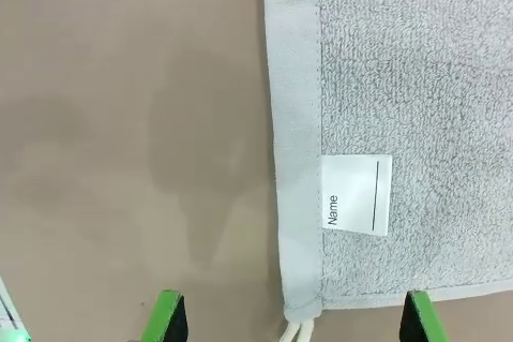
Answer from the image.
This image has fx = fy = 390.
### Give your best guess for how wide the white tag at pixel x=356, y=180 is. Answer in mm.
approximately 27 mm

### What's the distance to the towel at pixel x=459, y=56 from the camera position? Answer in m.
approximately 0.127 m

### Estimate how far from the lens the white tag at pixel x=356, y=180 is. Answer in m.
approximately 0.147 m

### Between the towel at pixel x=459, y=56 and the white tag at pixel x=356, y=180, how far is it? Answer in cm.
approximately 6.2 cm

